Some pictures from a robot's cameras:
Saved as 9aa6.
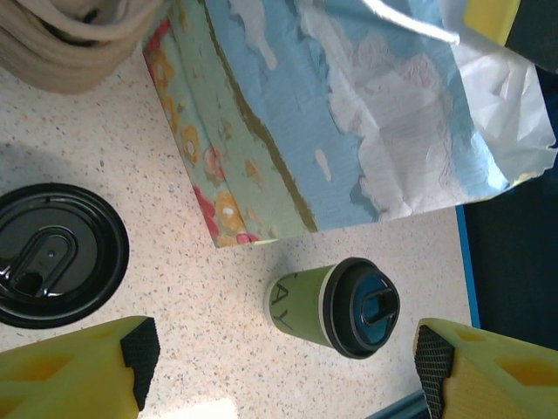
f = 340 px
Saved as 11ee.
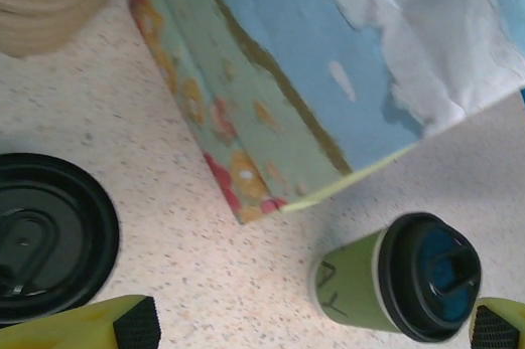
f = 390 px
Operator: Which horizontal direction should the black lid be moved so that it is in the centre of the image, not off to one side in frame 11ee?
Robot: Left
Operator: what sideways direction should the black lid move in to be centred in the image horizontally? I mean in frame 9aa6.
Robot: Right
